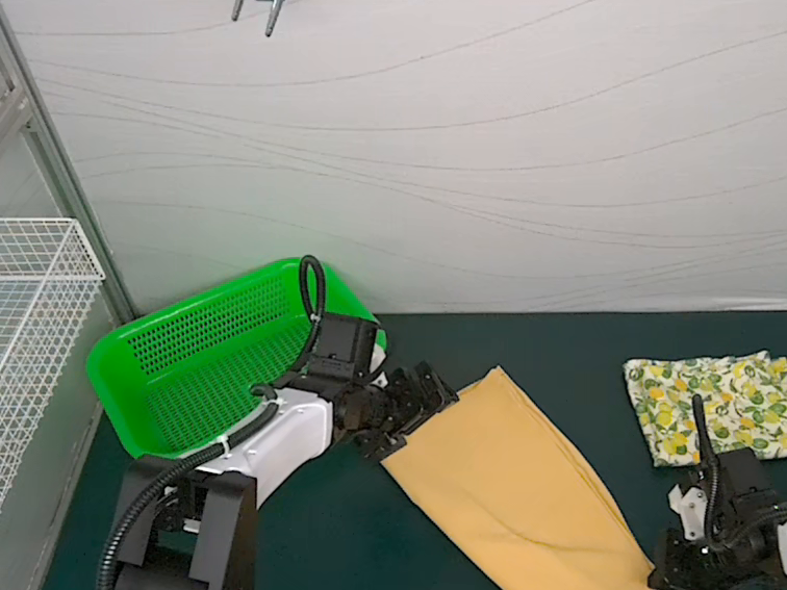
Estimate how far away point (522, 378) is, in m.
1.15
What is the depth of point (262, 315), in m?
1.19
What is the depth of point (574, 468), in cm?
103.2
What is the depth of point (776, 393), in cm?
111.9
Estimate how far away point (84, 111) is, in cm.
99.5
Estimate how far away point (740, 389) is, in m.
1.12
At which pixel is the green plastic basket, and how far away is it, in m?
(179, 380), 1.143 m
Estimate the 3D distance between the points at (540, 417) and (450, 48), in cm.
50.5
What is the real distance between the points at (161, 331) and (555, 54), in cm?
67.1
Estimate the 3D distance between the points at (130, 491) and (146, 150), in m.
0.66
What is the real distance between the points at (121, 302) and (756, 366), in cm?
99.5
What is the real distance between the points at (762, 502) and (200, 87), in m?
0.83
